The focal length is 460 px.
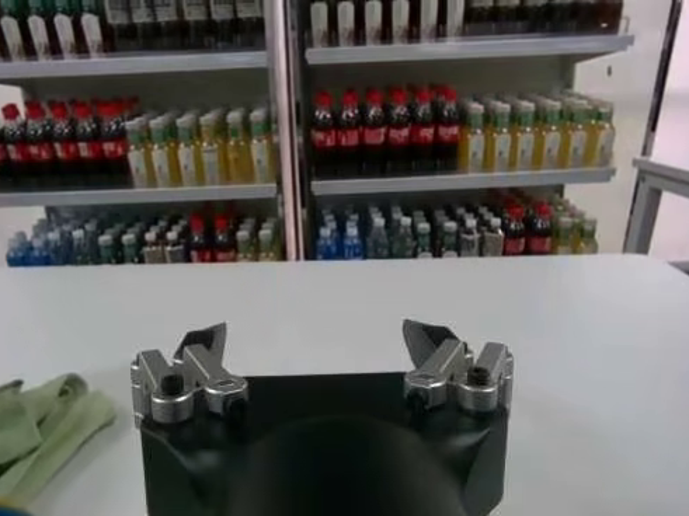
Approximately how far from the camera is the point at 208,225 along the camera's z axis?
1.427m

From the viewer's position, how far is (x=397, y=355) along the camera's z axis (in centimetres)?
38.0

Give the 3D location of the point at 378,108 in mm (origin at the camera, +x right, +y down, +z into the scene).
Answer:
(94, -422, 1306)

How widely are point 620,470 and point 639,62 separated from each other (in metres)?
1.415

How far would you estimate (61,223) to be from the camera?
4.975 ft

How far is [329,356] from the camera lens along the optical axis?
0.379 meters

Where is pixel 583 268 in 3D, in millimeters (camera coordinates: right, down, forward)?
(271, 12, 532)

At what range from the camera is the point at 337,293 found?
0.489m

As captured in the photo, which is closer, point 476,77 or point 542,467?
point 542,467

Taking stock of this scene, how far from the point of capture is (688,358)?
364 millimetres

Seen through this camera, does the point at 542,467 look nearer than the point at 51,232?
Yes

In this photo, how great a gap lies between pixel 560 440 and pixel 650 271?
1.051 feet

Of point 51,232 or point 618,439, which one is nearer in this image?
point 618,439

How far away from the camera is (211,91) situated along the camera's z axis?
4.956 ft

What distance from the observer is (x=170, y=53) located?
4.043ft

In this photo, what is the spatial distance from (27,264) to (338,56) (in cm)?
111.9

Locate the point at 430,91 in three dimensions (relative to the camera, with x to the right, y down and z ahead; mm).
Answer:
(246, -479, 1336)

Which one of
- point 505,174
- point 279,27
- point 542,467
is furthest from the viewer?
point 505,174

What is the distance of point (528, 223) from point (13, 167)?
152.0 centimetres

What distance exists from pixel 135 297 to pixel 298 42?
904 millimetres

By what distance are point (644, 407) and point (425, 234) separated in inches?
42.91

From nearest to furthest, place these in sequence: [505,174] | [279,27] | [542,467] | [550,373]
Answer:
[542,467]
[550,373]
[279,27]
[505,174]

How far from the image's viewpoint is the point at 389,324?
42.8 cm
